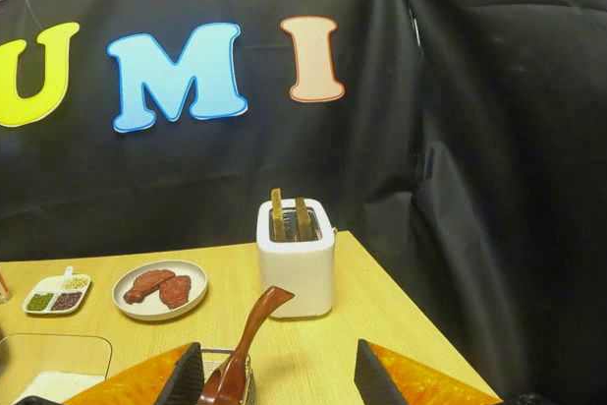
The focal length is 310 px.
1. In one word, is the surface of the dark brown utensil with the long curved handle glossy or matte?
Glossy
2. Depth check: which is nearer the camera, the glossy wooden spoon @ (246, 348) or the boxy white toaster @ (297, 260)?
the glossy wooden spoon
3. How far should the jaws open to grab the boxy white toaster @ (297, 260)?
approx. 114 mm
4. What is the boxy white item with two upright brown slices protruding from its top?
A toaster
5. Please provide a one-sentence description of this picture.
A light wooden table holding a white toaster with bread in it, a plate of meat, a small divided dish, and a brown spoon or ladle stands before a black backdrop decorated with colorful letters, with two orange gripper fingers visible at the bottom.
